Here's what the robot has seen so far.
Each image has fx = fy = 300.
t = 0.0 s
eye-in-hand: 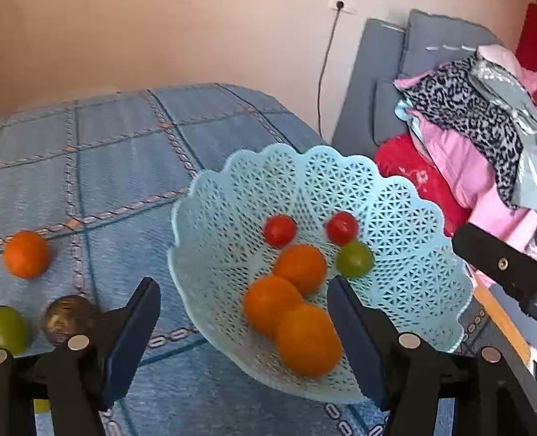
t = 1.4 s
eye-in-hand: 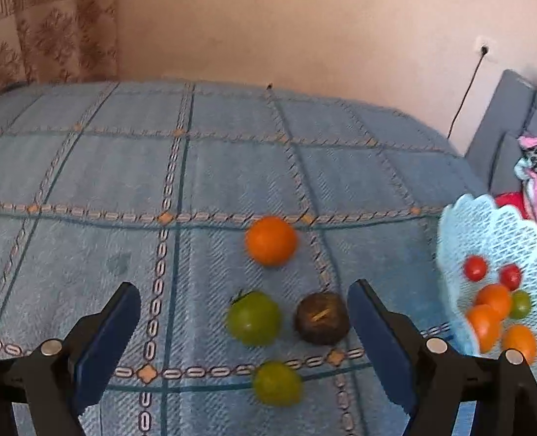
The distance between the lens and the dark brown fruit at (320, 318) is 19.0 cm.
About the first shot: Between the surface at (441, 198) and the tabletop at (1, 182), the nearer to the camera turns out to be the tabletop at (1, 182).
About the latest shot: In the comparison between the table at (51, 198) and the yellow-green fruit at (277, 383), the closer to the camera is the yellow-green fruit.
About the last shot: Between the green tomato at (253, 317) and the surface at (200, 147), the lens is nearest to the green tomato at (253, 317).
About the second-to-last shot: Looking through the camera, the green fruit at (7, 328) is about 12.7 cm away.
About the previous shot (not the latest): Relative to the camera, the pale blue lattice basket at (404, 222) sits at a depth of 25.3 cm.
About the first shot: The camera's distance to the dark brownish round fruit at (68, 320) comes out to 15.1 cm.
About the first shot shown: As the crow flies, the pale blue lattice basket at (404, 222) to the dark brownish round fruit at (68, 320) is 27.2 cm.
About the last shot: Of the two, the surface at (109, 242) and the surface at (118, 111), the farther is the surface at (118, 111).
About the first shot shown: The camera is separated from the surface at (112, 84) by 91.9 cm.
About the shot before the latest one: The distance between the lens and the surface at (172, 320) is 19.3 cm.
